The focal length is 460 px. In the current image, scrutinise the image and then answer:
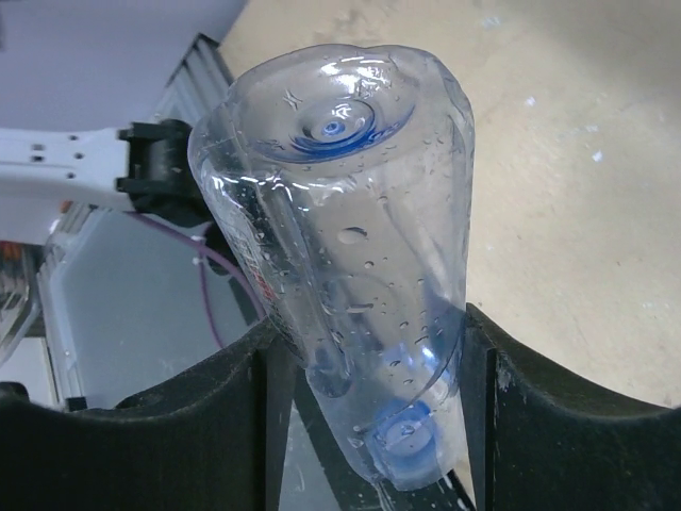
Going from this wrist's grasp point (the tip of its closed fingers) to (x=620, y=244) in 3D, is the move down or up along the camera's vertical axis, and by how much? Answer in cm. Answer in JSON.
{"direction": "up", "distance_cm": 2.6}

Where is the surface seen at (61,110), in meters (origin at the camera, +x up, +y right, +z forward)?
(0.203, -0.388, 0.675)

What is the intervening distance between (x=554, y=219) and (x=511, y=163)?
0.193ft

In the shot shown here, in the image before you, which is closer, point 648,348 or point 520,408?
point 520,408

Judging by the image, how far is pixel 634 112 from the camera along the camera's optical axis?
298 mm

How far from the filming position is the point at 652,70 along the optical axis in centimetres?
29.3

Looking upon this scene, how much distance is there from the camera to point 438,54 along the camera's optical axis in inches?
16.12

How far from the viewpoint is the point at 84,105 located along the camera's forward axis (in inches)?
26.93

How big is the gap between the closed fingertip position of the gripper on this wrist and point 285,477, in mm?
82

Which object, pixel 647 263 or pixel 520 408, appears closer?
pixel 520 408

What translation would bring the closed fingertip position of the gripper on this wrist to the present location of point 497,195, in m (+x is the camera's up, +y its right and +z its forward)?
(0.066, 0.113, 0.208)

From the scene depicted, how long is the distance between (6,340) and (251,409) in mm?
1277

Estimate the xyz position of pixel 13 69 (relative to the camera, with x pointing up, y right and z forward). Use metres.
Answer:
(0.233, -0.408, 0.611)

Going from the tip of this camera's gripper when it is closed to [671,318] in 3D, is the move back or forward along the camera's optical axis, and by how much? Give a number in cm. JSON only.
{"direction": "forward", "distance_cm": 12.0}

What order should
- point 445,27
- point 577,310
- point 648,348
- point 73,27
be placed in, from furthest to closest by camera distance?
point 73,27 > point 445,27 > point 577,310 > point 648,348

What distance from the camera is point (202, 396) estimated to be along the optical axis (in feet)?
0.25

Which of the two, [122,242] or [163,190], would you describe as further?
[122,242]

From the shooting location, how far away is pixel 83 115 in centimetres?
69.6

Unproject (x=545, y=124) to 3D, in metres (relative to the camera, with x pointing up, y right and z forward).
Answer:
(0.101, 0.156, 0.338)

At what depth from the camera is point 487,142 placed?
368 mm

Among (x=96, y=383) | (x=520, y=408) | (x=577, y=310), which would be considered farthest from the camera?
(x=96, y=383)

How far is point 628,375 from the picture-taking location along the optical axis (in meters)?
0.28

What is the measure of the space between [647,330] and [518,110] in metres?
0.19

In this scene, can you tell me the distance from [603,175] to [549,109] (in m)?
0.07

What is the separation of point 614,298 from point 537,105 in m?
0.16

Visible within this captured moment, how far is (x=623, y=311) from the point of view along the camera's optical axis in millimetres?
288

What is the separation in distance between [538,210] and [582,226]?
0.03 meters
